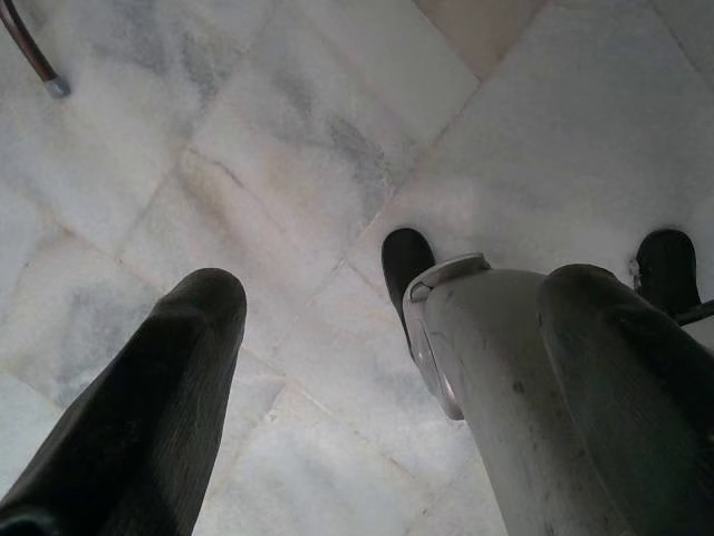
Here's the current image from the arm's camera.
- Point (299, 106): more than 30 inches from the lens or not? True or false?
- false
- From where the camera stands, is point (148, 188) or point (602, 365) closer? Tell me briefly.
- That's point (602, 365).
- how far between point (299, 106) and point (682, 29)
Tell me briefly.
- That's roughly 18.6 inches.
